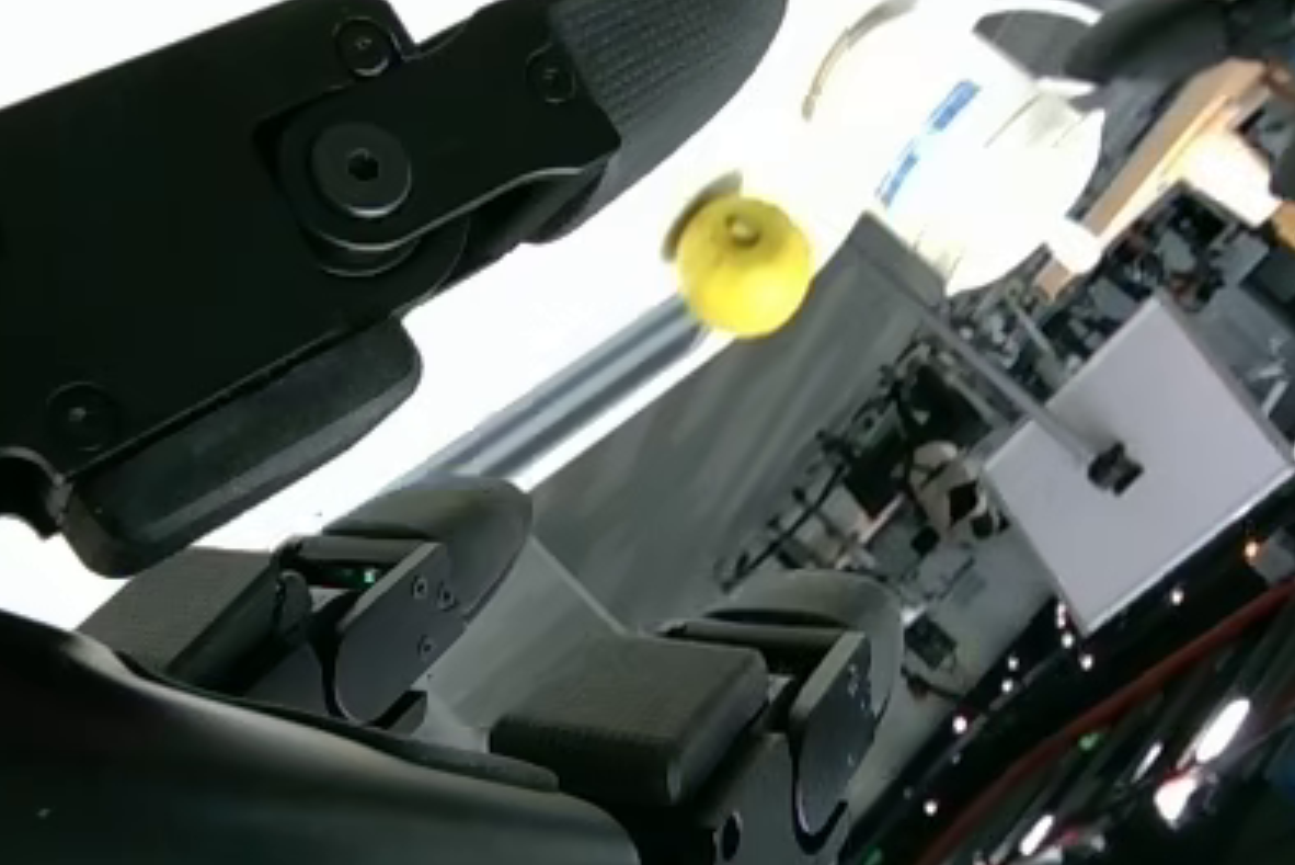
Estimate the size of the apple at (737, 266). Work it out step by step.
True size ~ 5.5 cm
Opposite edges: (691, 313), (788, 215)
Size in the image = sqrt((788 - 691)**2 + (313 - 215)**2) = 138 px
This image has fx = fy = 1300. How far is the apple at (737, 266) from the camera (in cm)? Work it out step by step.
Depth = focal length * true size / size in the image = 1300 * 5.5 / 138 = 51.8 cm
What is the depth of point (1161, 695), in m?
5.253
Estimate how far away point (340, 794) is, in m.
0.069
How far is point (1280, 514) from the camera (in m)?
5.406
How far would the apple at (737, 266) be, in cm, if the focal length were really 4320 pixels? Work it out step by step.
Depth = focal length * true size / size in the image = 4320 * 5.5 / 138 = 172.2 cm
